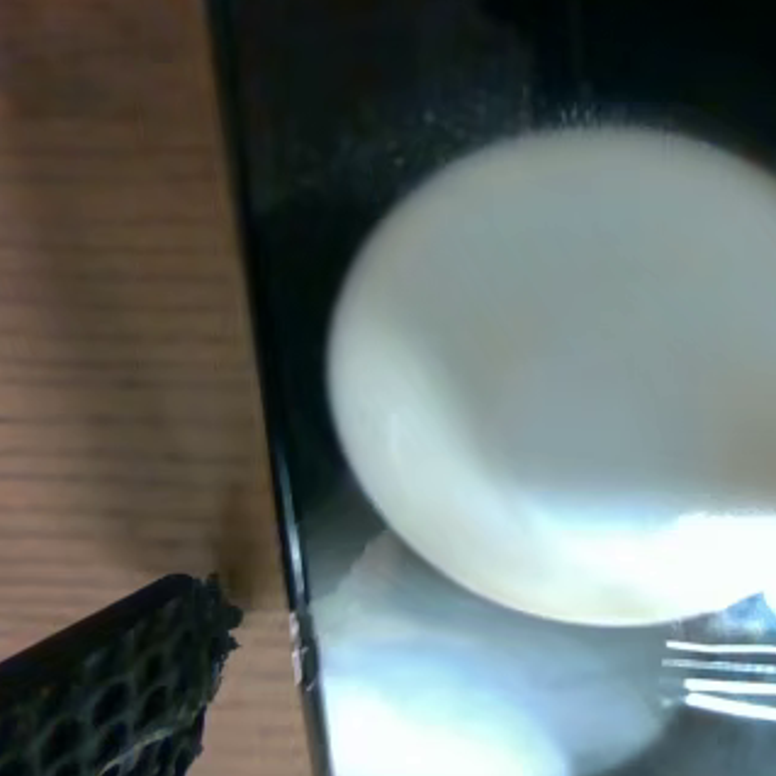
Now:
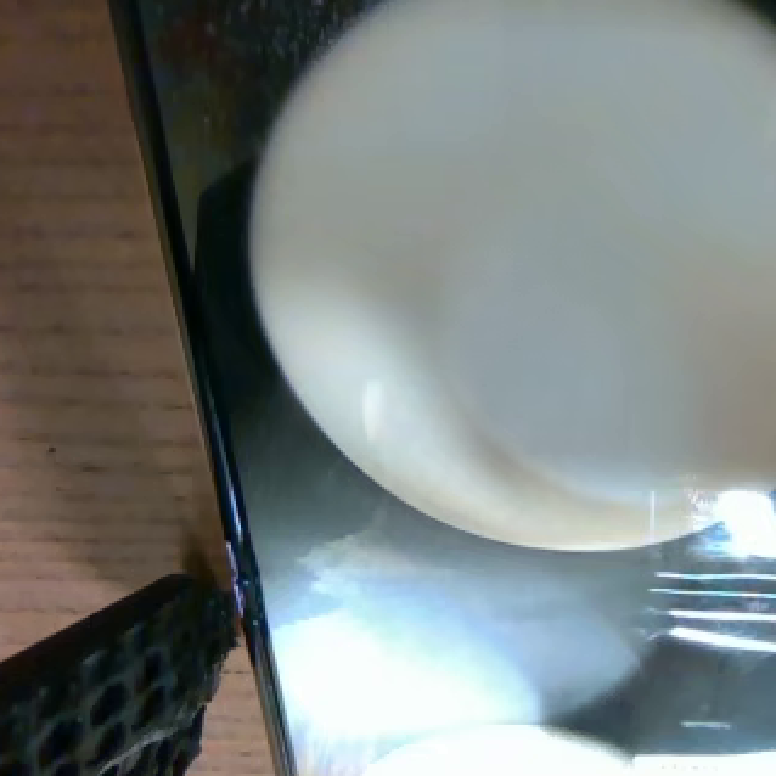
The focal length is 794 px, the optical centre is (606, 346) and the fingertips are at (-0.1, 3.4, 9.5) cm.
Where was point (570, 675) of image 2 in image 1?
[595, 740]
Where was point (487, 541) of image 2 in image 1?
[520, 614]
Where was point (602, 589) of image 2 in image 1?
[626, 659]
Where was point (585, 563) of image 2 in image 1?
[609, 635]
